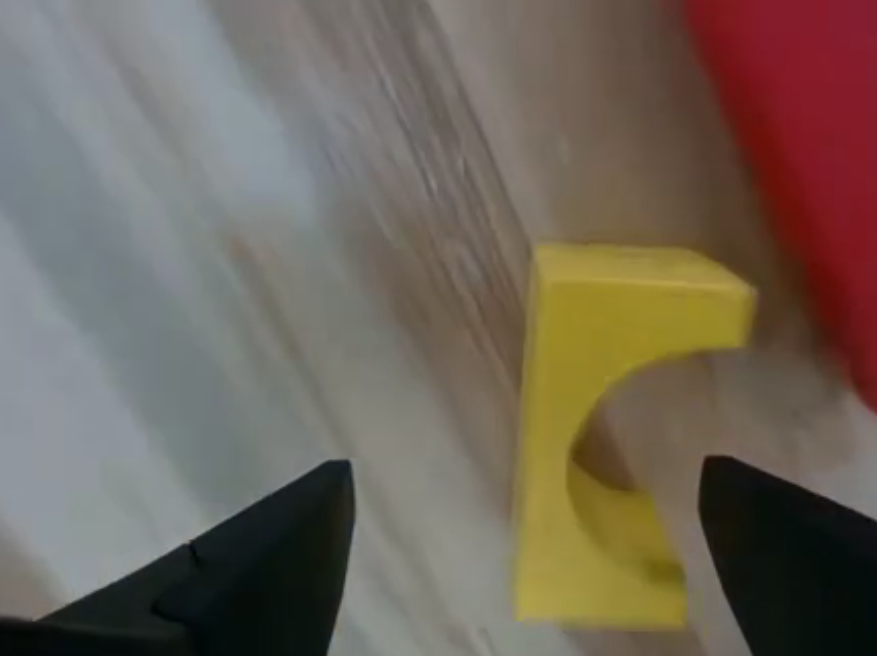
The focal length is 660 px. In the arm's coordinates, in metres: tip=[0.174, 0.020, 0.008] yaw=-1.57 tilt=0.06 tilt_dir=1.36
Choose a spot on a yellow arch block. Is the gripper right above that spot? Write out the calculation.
Yellow arch block: pixel (550, 426)
Going straight down, the gripper lands at: (525, 490)
Gap right in the image ≈ 0.003 m
Gap up in the image ≈ 0.014 m
Image right, in the arm's axes = (cos(yaw), sin(yaw)) = (cos(-1.57), sin(-1.57)) = (0.001, -1.000)
Image up, in the arm's axes = (-sin(yaw), cos(yaw)) = (1.000, 0.001)
Move = gap right × image right + gap up × image up = 0.003 × (0.001, -1.000) + 0.014 × (1.000, 0.001) = (0.014, -0.003) m
Goal = tip + move = (0.174, 0.020) + (0.014, -0.003) = (0.188, 0.017) m
Distance to move = √(0.014² + (-0.003)²) = 0.014 m
Lined up (within 0.02 m)? 0.014 < 0.02, so yes
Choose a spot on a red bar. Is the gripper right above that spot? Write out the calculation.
Red bar: pixel (867, 195)
Going straight down, the gripper lands at: (525, 490)
Gap right in the image ≈ 0.051 m
Gap up in the image ≈ 0.046 m
Image right, in the arm's axes = (cos(yaw), sin(yaw)) = (cos(-1.57), sin(-1.57)) = (0.001, -1.000)
Image up, in the arm's axes = (-sin(yaw), cos(yaw)) = (1.000, 0.001)
Move = gap right × image right + gap up × image up = 0.051 × (0.001, -1.000) + 0.046 × (1.000, 0.001) = (0.046, -0.051) m
Goal = tip + move = (0.174, 0.020) + (0.046, -0.051) = (0.220, -0.031) m
Distance to move = √(0.046² + (-0.051)²) = 0.069 m
Lined up (within 0.02 m)? 0.069 ≥ 0.02, so no
